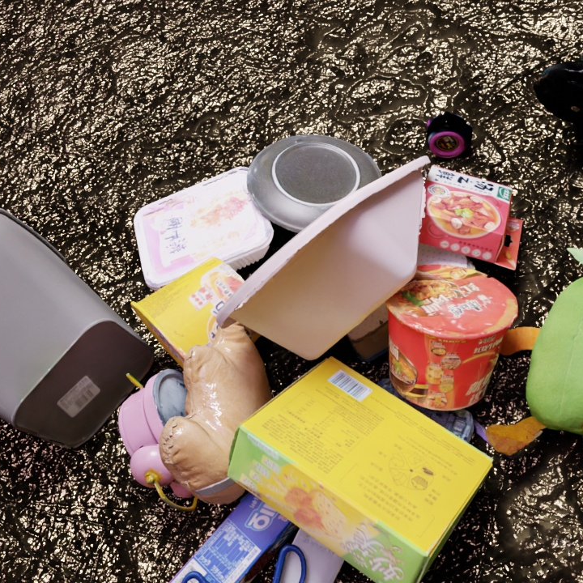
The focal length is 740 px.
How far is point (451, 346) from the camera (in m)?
0.729
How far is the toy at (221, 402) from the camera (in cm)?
78.9
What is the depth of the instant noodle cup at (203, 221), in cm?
97.2
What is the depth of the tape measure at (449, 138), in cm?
96.6
